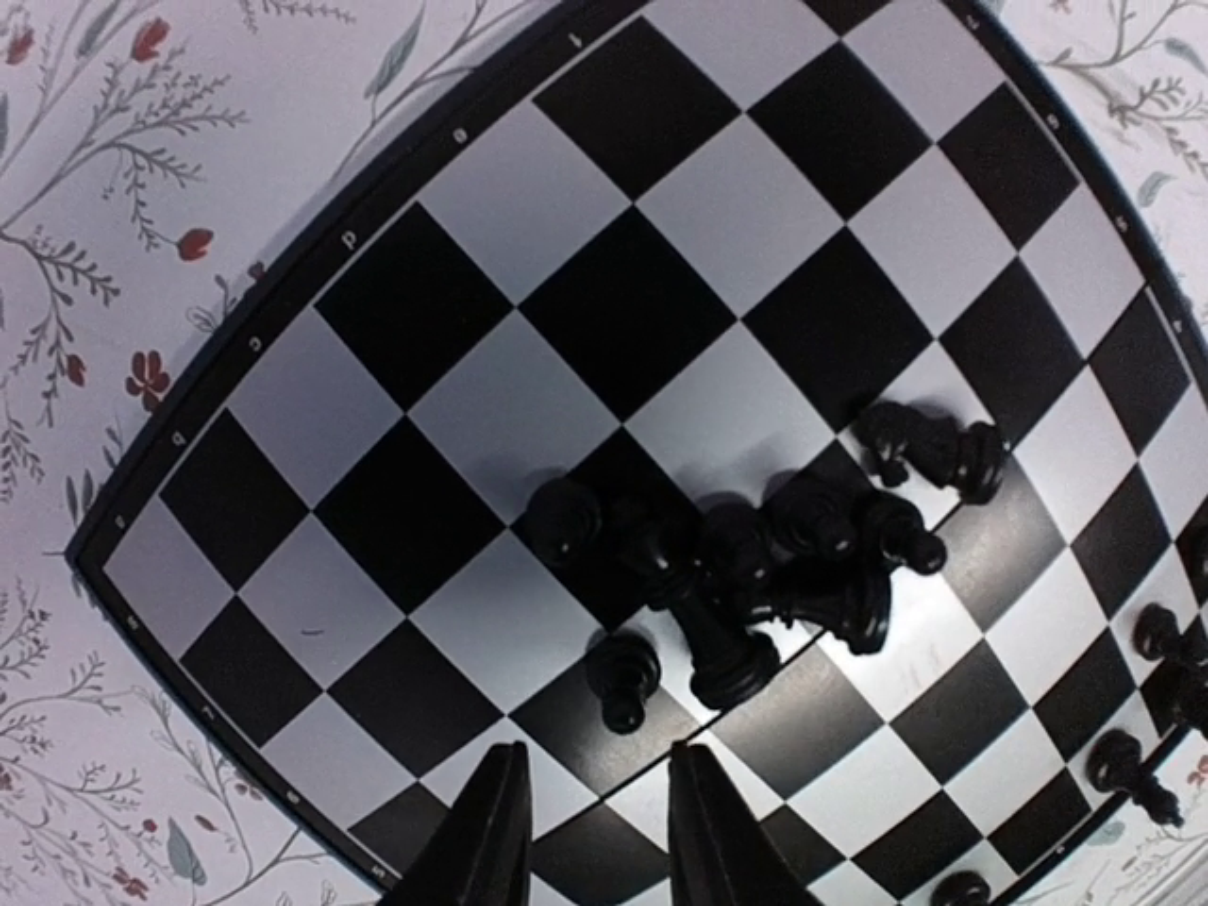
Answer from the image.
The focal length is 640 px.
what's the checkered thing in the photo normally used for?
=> playing chess
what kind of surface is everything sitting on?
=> it's on a pale cloth or covering printed with leafy branches and red flowers.
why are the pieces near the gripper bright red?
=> they aren't red, the pieces near the gripper are black.
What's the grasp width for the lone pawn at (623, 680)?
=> Roughly 1.5 centimetres.
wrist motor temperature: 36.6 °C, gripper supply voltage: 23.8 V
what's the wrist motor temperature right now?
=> the wrist motor is at 36.6 °C.
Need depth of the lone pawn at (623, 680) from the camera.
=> Roughly 12.4 centimetres.
